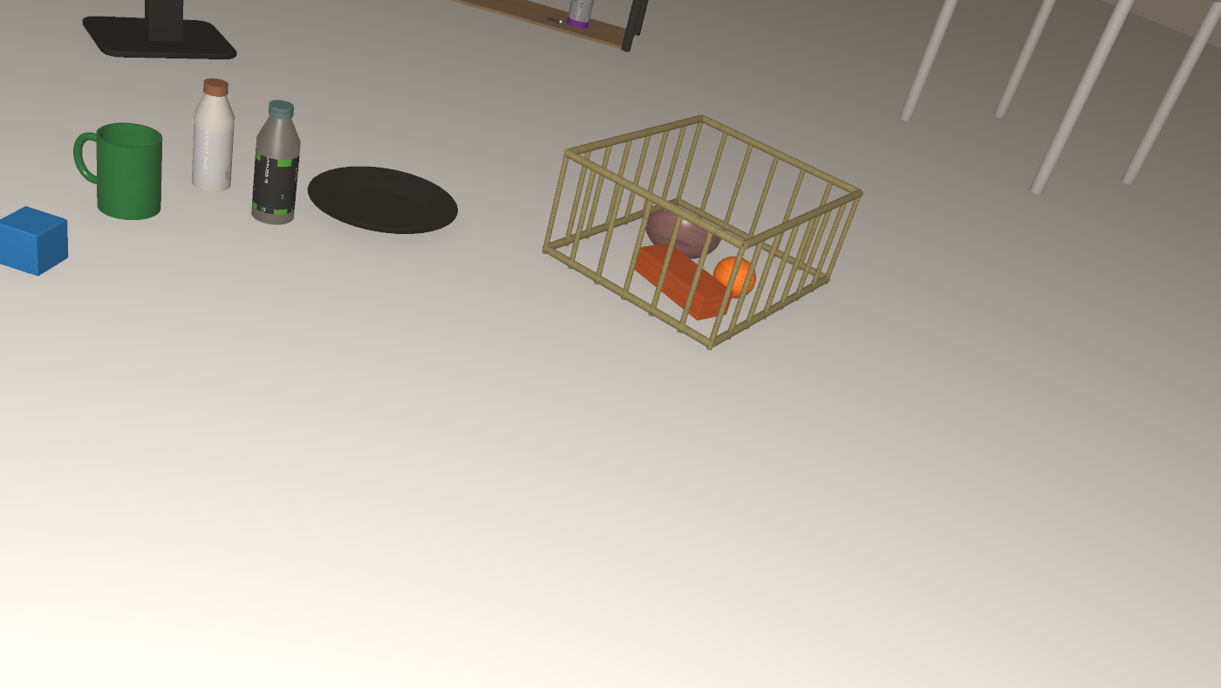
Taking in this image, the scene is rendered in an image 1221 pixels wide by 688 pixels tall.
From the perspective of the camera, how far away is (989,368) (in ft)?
5.06

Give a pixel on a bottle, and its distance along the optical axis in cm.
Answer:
(276, 166), 136.8 cm

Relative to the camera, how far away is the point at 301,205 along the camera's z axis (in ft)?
4.83

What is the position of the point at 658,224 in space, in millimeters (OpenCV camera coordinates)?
(73, -182, 1651)

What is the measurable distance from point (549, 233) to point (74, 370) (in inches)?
25.54

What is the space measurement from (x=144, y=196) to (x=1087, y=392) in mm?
1305

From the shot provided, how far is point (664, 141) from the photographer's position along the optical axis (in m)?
1.64

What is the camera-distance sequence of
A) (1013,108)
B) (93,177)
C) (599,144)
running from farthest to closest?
(1013,108), (599,144), (93,177)

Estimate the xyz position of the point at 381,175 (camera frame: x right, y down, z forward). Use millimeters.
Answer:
(-335, -247, 1580)

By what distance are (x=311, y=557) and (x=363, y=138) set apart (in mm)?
940

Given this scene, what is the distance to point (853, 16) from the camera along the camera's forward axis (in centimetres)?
339.9

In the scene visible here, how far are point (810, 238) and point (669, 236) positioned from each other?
0.22 meters

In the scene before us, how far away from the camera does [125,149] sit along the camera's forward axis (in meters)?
1.29

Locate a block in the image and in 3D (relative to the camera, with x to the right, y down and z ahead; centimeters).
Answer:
(33, 240), at (-62.4, -11.2, 116.7)

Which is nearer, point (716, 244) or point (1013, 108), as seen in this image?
point (716, 244)

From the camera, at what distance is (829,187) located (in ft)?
5.26

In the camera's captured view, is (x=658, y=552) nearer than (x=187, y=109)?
Yes

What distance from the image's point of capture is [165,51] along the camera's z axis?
179.7cm

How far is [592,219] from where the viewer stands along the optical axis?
62.15 inches
